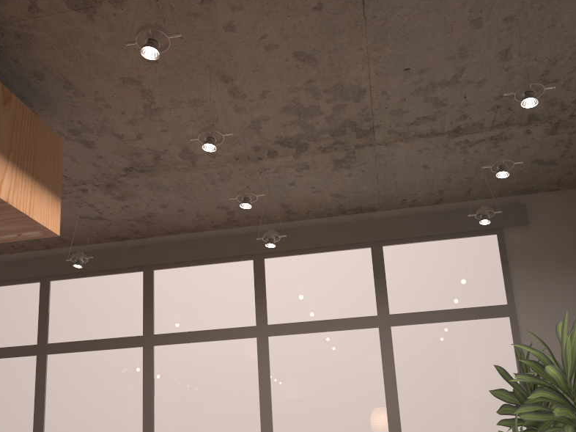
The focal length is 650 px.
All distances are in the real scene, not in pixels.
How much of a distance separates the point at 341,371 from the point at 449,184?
1.71 m

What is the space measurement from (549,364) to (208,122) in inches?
94.1

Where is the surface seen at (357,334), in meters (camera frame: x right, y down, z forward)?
(0.57, 0.97, 5.28)

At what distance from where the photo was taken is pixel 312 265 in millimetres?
5542

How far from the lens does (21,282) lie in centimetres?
594

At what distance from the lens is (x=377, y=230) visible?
18.1 ft

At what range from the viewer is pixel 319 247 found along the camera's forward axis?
5581 millimetres

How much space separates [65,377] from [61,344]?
0.30 metres

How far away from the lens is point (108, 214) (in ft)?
17.4

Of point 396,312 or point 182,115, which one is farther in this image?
point 396,312

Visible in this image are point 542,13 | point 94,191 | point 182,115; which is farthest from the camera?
point 94,191

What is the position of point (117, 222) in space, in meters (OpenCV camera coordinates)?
(-1.46, 0.06, 5.49)

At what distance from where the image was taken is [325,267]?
552 centimetres

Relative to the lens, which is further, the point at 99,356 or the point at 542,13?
the point at 99,356

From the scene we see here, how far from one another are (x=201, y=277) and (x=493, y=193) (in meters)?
2.55

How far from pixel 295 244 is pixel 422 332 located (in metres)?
1.29

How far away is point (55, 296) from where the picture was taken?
584cm

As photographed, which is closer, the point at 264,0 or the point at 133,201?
the point at 264,0

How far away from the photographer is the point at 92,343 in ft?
18.4

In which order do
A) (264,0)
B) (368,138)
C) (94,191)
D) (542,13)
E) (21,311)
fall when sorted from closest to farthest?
(264,0), (542,13), (368,138), (94,191), (21,311)

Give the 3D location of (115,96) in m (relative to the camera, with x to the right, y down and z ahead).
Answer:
(-0.97, -0.67, 3.67)

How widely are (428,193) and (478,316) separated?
1059 millimetres

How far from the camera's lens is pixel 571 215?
5344 millimetres
